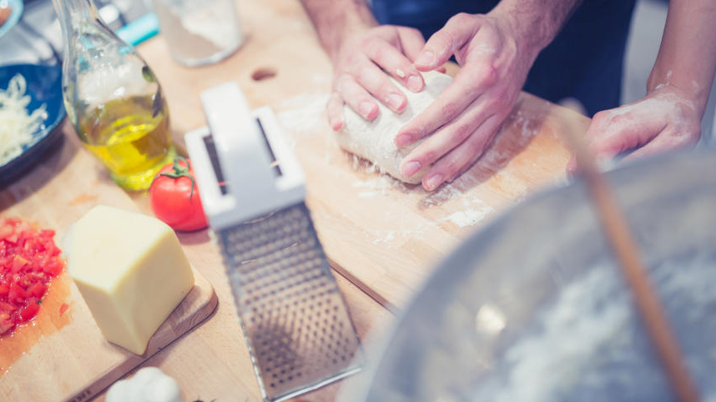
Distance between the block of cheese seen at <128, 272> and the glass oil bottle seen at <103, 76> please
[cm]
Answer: They're about 22.6 cm apart.
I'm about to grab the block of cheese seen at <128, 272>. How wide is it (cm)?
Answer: Just about 8.1 cm.
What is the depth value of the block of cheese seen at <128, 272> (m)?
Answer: It's about 0.543 m away.
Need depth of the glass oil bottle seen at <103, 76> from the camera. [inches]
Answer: 27.5 in.
